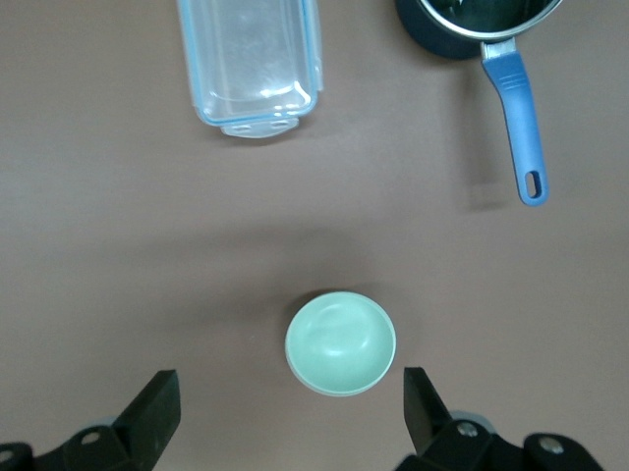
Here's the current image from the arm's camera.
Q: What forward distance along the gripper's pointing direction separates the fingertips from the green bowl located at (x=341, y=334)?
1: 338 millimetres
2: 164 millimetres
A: 1
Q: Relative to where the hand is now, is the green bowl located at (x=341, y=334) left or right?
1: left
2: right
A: 2
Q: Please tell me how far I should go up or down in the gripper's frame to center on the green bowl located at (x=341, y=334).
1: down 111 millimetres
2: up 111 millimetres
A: 1
